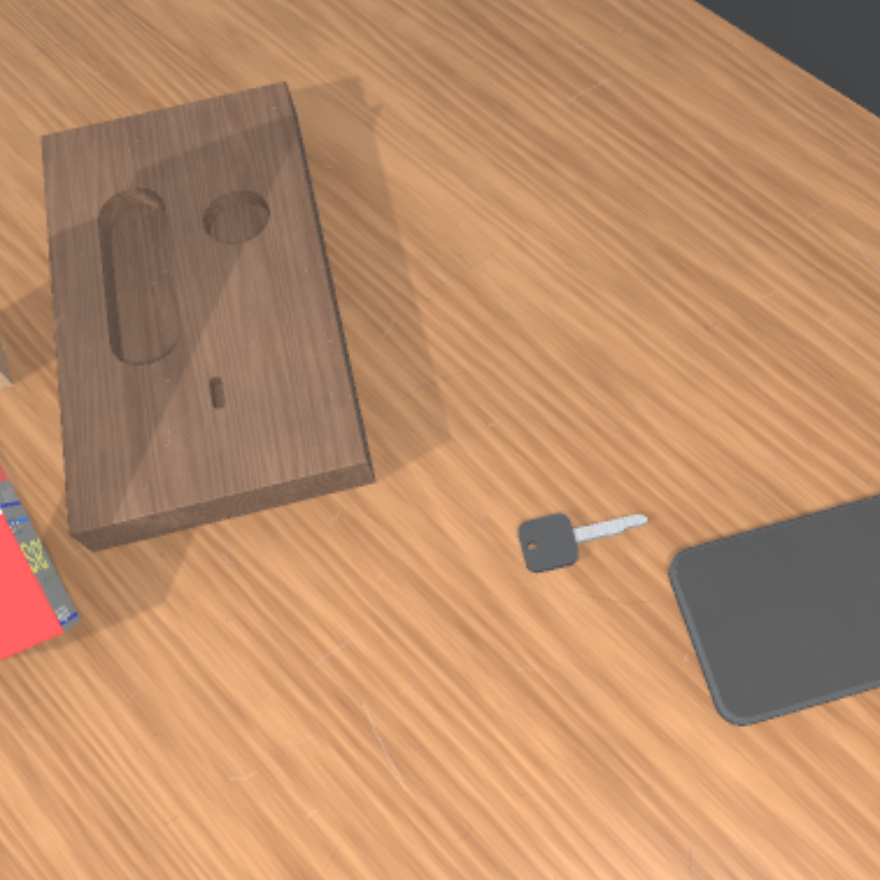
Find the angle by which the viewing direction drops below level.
61°.

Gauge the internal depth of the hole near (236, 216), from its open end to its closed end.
0.9 centimetres.

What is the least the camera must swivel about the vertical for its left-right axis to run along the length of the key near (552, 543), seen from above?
11°.

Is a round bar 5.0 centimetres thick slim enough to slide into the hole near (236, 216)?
No.

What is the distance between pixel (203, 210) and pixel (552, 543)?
22.8 centimetres.

